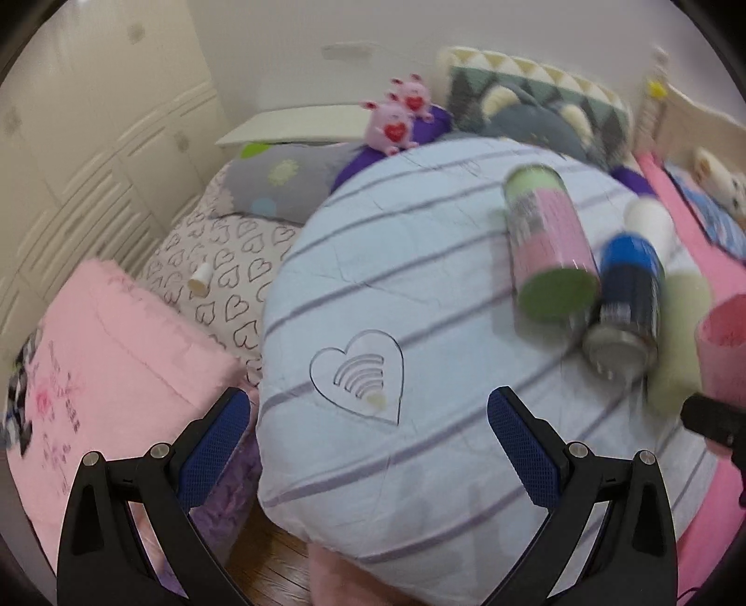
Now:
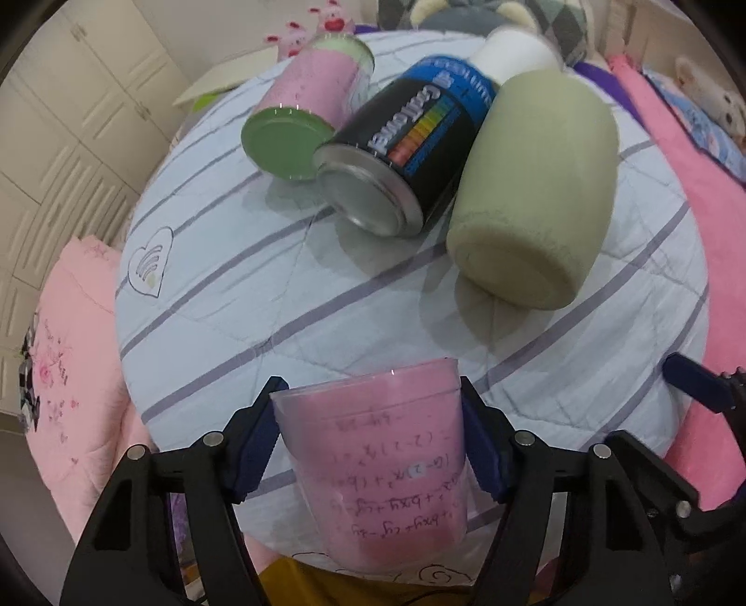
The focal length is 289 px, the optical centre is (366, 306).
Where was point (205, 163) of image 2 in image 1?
[406, 260]
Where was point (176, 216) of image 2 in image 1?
[391, 319]
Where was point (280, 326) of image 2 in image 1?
hidden
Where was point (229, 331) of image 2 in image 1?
hidden
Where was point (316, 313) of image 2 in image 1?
[581, 435]
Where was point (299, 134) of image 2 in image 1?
[582, 292]
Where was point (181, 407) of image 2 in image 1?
[463, 536]
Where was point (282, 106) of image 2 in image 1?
[584, 268]
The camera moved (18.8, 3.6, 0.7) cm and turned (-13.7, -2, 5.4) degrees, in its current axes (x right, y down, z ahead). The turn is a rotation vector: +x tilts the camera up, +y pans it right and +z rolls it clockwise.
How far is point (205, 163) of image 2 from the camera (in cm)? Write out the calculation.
Match in image 1: (406, 260)
Lens distortion: too large to triangulate
Depth ~ 21.7 cm
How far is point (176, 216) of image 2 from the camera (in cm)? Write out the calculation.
Match in image 1: (391, 319)
Lens distortion: too large to triangulate
Depth ~ 19.9 cm
